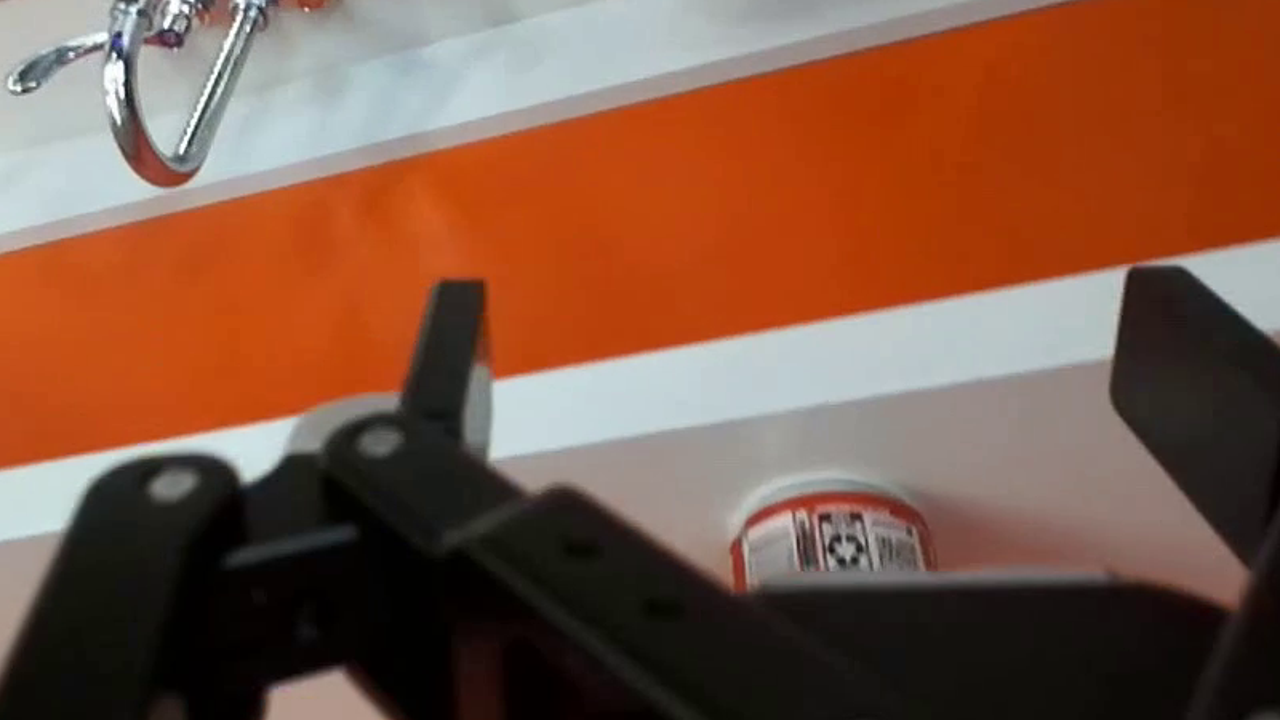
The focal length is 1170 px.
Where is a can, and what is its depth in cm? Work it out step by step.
Location: (824, 522)
Edges: (733, 538), (924, 519)
Size in the image = sqrt((924 - 733)^2 + (538 - 519)^2) = 192 px
Physical size: about 5.2 cm
Distance = focal length * physical size / size in the image = 1170 * 5.2 / 192 = 31.7 cm
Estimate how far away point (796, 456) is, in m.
0.311
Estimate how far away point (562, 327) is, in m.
0.639
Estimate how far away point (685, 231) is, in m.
0.660
